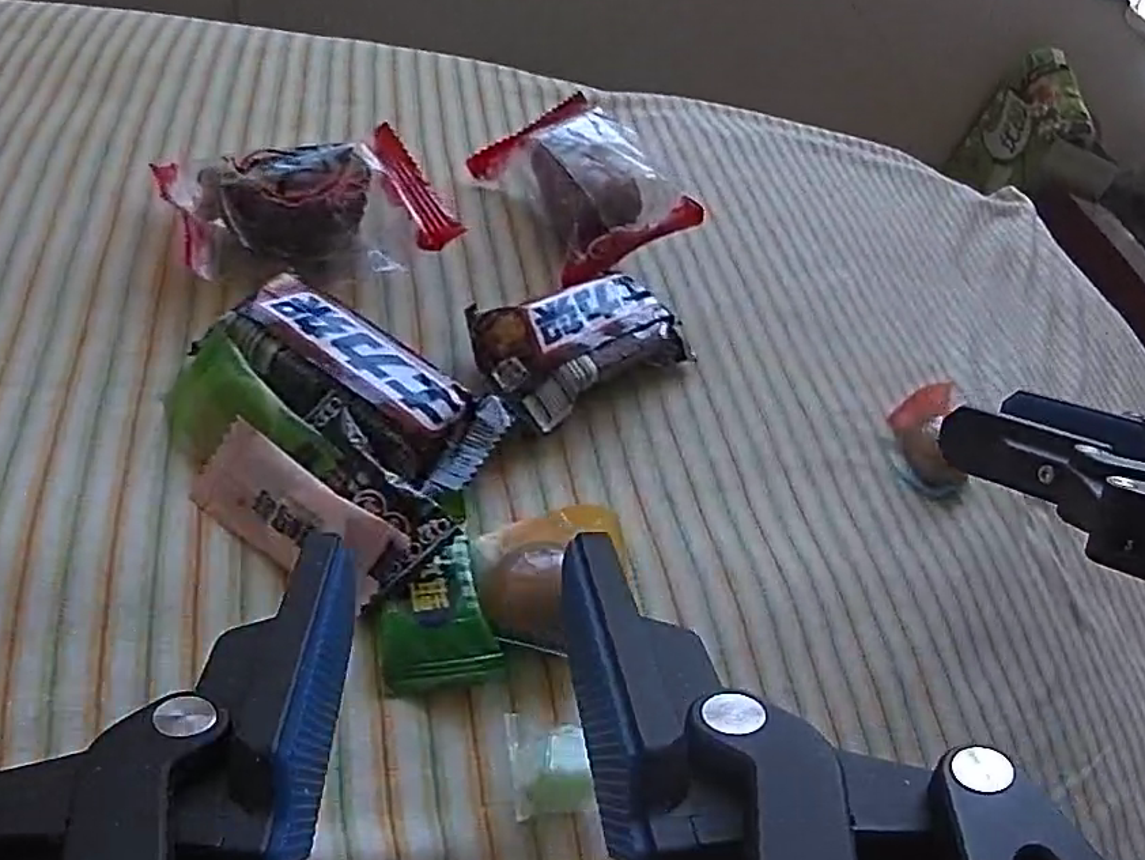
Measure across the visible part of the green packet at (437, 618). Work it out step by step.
Actual size: about 2.2 cm
Edge pixels: (377, 636), (480, 606)
Size in pixels = sqrt((480 - 377)^2 + (636 - 606)^2) = 107 px
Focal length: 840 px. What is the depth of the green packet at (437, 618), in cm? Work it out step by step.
Depth = focal length * actual size / size in pixels = 840 * 2.2 / 107 = 17.3 cm
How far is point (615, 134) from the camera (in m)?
0.28
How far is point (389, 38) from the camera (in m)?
0.71
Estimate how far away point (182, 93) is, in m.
0.29
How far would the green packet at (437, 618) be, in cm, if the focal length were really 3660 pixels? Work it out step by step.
Depth = focal length * actual size / size in pixels = 3660 * 2.2 / 107 = 75.3 cm
